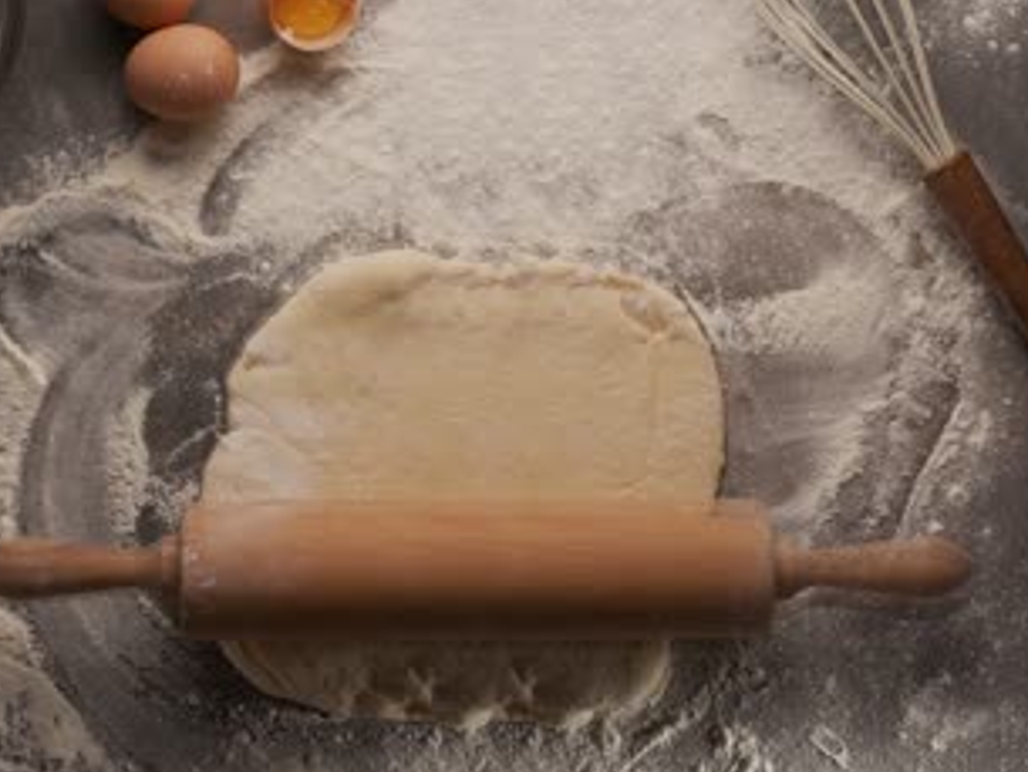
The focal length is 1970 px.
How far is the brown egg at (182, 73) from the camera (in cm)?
125.4
